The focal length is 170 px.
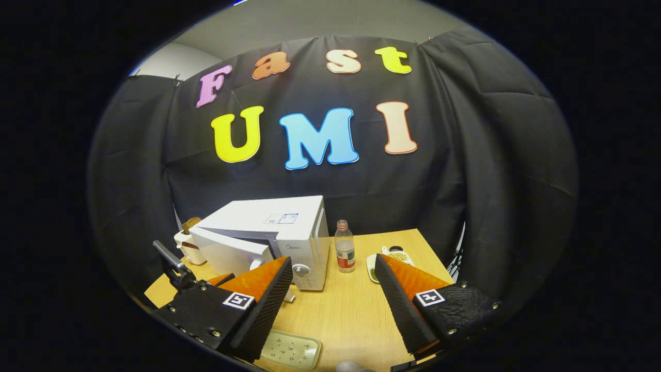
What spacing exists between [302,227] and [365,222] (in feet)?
1.515

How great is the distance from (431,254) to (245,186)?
0.909 m

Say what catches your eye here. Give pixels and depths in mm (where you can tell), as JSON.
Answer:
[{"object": "microwave", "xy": [289, 232], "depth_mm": 361}, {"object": "table", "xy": [357, 315]}, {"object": "pale tray", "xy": [290, 350]}]

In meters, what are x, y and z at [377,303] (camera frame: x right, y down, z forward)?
(0.124, 0.347, 0.337)

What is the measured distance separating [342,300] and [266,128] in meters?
0.839

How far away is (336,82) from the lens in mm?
639

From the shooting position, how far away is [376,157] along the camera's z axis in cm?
71.1

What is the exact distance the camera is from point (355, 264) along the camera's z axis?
1.635 feet

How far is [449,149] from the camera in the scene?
2.111 ft

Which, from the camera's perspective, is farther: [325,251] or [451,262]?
[451,262]

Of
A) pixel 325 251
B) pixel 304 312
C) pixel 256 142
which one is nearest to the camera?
pixel 304 312

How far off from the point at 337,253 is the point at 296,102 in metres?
0.741

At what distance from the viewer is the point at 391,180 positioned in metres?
0.724

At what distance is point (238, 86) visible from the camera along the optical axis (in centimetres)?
63.6

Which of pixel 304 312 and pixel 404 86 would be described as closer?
pixel 304 312

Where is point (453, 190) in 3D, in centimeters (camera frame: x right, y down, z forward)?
(59.5, 0.6, 65.8)

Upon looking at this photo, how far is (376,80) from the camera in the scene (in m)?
0.625

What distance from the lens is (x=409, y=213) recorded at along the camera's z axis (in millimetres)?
751
